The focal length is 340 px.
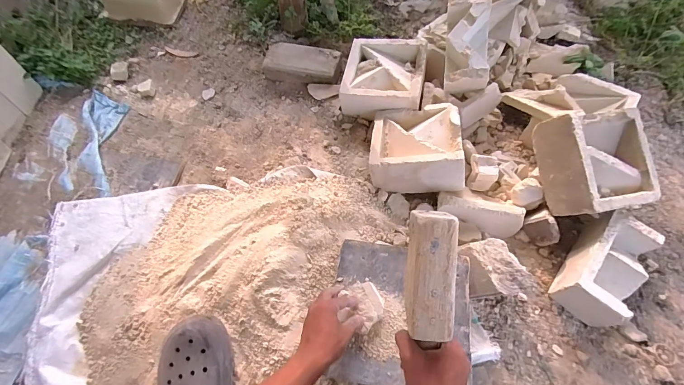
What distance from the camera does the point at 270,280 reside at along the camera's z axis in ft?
2.010

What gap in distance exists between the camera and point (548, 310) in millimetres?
668

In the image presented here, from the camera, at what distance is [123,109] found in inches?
36.51

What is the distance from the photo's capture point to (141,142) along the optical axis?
0.877 metres

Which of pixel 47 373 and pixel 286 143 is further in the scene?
pixel 286 143

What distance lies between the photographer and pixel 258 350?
587 mm

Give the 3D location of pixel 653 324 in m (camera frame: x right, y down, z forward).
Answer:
(0.597, 0.253, 0.644)

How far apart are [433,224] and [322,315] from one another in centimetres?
23.4

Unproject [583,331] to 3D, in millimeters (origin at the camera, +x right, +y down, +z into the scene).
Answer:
(468, 270, 652)

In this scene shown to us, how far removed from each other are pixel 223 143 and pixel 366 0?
0.644m

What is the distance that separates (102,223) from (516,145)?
100.0 cm

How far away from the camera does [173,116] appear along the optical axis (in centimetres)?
92.3

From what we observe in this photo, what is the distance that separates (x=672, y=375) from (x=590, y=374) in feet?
0.465

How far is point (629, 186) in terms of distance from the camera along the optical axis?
0.679 m

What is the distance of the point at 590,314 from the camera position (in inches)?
25.37

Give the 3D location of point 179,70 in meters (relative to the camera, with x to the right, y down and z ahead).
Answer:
(-0.496, -0.373, 1.029)

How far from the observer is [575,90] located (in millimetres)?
841

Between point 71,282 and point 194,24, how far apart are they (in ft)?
2.933

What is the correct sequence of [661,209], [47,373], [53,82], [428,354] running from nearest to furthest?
1. [428,354]
2. [47,373]
3. [661,209]
4. [53,82]

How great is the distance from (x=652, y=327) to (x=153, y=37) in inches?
58.86

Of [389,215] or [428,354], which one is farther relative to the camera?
[389,215]

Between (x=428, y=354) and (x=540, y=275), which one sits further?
(x=540, y=275)

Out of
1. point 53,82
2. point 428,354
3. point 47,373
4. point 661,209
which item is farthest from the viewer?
point 53,82
